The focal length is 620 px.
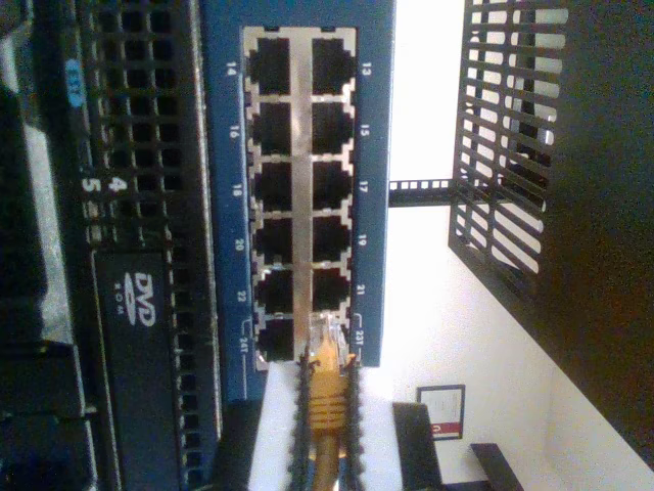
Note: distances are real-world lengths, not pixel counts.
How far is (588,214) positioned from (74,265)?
293 mm

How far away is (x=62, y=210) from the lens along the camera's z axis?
13.7 cm

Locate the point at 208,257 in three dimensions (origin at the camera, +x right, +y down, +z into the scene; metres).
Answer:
(-0.030, 0.003, 0.147)

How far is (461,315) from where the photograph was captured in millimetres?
2870

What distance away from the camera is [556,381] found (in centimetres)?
293.8

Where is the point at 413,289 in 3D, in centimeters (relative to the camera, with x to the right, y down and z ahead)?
(36.0, 21.3, 284.1)

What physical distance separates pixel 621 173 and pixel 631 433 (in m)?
0.132

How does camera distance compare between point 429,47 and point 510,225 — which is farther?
point 429,47

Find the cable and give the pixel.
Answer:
(325, 410)

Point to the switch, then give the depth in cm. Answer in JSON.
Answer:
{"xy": [225, 152], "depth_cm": 14.8}

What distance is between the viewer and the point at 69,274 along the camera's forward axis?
142 mm

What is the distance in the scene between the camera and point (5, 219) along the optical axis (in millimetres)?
134

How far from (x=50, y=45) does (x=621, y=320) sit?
0.297 m

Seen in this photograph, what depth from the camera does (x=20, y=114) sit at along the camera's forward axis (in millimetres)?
126

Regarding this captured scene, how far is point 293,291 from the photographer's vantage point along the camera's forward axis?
16.5 centimetres

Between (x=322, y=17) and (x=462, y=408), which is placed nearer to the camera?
(x=322, y=17)

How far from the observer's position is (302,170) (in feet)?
0.504

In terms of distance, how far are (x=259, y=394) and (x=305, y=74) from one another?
0.284ft

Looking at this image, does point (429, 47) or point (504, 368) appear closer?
point (429, 47)
